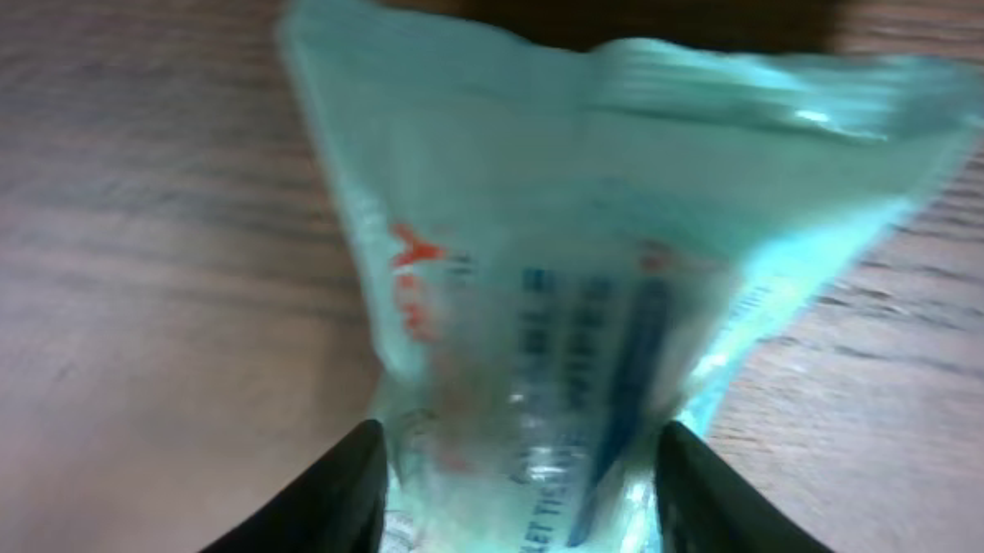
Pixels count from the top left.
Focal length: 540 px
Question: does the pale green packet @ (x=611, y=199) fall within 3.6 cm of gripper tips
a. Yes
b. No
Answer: b.

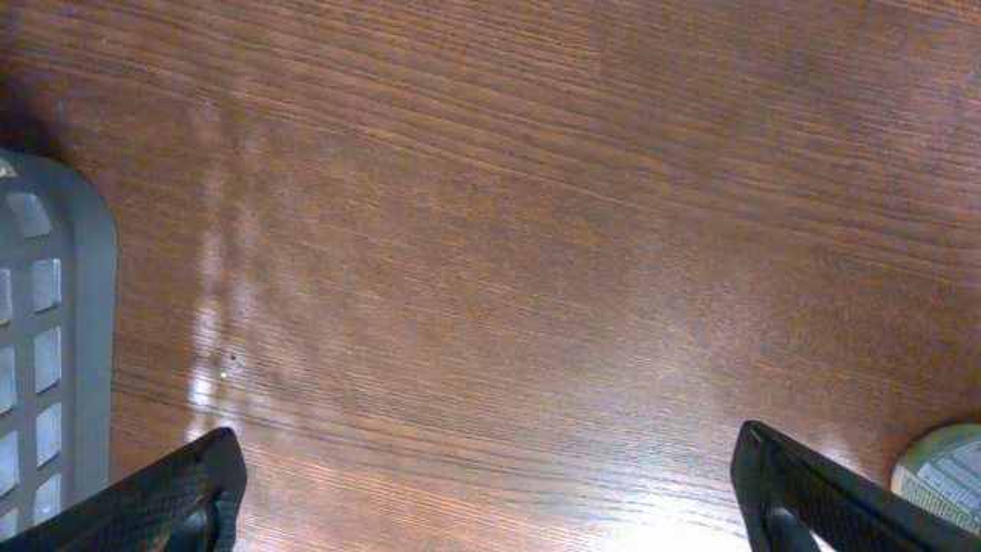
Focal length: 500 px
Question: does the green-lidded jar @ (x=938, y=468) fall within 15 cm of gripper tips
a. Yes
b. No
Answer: b.

